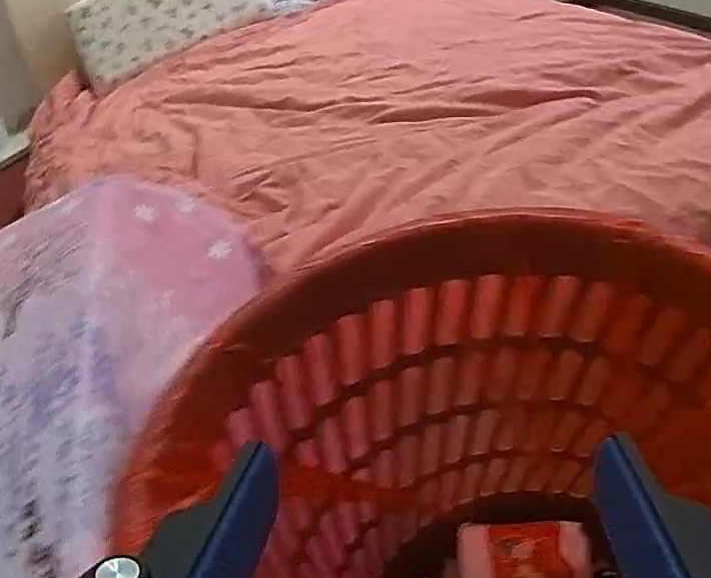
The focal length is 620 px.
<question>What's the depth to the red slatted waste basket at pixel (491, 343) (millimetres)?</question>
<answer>327mm.</answer>
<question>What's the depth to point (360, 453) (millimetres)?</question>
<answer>337mm.</answer>
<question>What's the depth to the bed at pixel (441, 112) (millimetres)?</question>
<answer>1013mm.</answer>
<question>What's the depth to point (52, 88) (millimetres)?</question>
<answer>1931mm.</answer>
